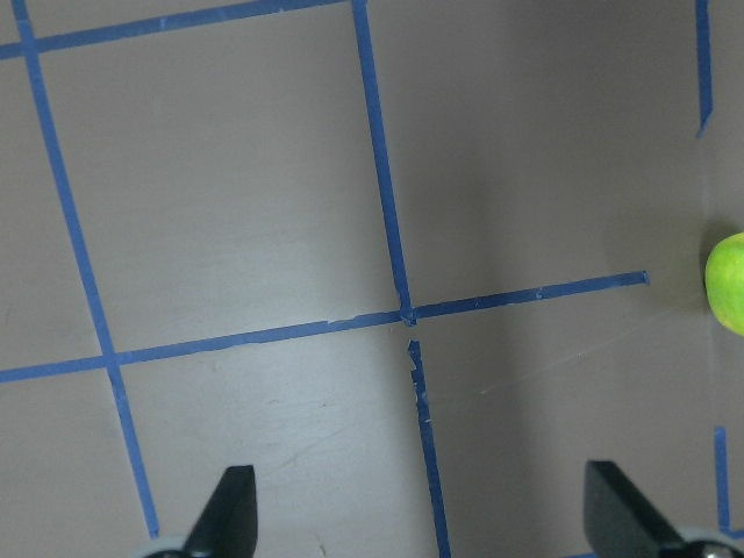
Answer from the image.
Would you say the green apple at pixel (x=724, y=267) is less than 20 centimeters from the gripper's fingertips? No
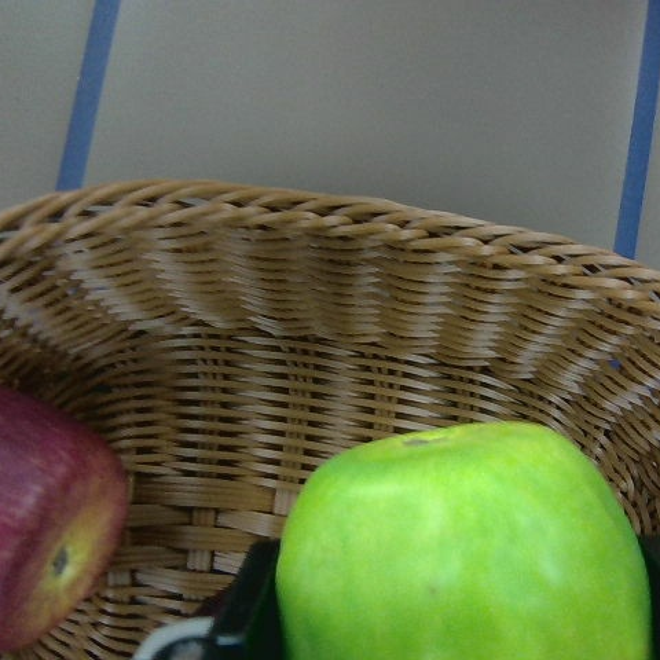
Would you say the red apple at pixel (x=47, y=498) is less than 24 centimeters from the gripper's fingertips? Yes
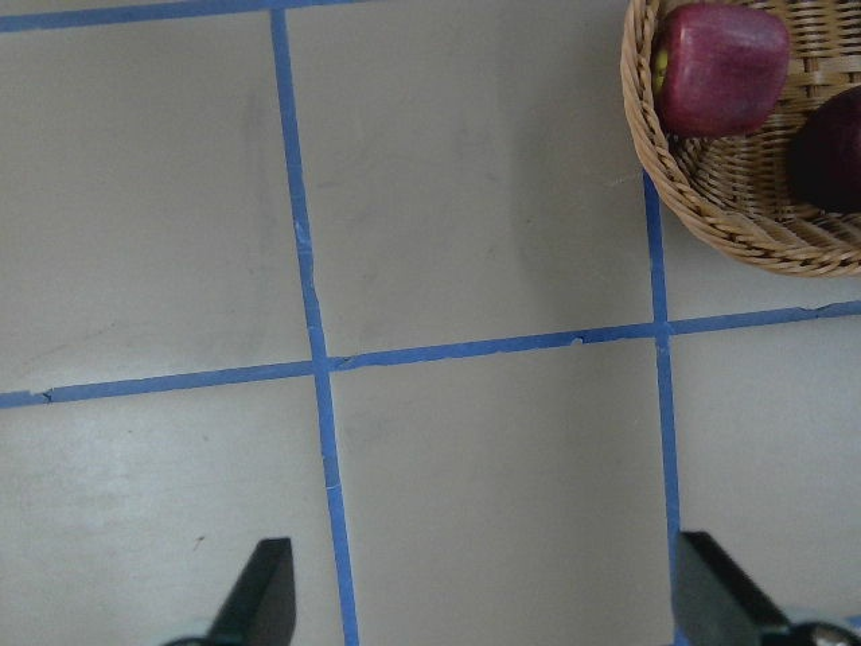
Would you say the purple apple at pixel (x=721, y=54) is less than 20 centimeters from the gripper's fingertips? No
